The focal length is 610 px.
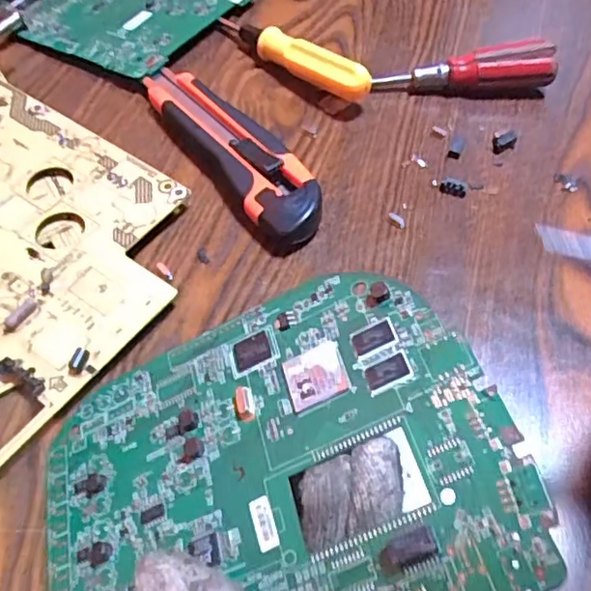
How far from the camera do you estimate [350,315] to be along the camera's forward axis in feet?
0.68

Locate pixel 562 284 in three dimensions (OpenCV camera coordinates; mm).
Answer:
(130, -5, 292)

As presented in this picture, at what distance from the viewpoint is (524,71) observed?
1.178 feet

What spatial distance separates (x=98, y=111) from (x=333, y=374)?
25.6cm

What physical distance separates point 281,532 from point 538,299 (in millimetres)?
175

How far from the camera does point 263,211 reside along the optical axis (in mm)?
302

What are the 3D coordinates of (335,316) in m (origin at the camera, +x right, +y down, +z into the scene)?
(0.014, 0.007, 0.209)

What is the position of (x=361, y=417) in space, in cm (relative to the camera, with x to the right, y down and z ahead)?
(2.0, 3.8, 18.6)

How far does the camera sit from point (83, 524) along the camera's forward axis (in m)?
0.21

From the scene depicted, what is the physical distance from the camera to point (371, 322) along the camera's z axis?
0.20 metres

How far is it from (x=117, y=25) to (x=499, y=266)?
292mm

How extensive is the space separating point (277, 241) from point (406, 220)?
69 mm

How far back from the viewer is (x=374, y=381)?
19.0 centimetres

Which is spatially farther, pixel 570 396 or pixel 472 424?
pixel 570 396

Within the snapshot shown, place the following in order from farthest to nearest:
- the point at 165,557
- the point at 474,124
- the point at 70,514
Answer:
the point at 474,124 → the point at 70,514 → the point at 165,557

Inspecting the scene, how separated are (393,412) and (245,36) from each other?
0.990 feet

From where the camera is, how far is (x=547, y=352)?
0.890ft

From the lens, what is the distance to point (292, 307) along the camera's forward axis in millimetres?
218

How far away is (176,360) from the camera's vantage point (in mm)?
227

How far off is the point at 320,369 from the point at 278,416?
0.02 meters

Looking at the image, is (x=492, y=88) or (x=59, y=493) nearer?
(x=59, y=493)

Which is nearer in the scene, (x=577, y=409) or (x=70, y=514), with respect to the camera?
(x=70, y=514)

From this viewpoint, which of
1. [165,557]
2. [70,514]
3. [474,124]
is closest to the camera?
[165,557]
